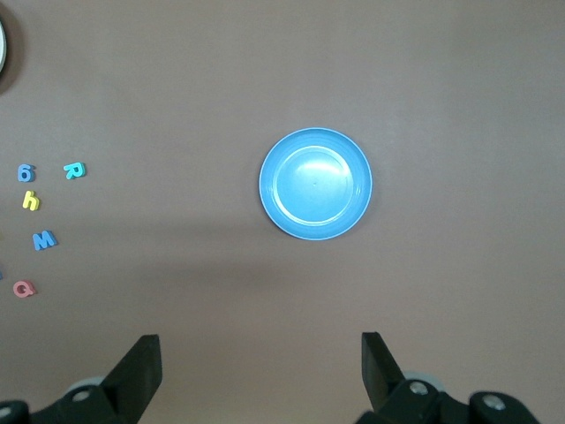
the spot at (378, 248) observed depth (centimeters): 62.8
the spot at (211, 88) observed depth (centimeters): 61.3
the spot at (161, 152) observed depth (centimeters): 62.6
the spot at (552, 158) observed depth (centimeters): 60.0
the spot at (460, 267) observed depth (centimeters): 62.5
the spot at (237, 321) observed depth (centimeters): 65.1
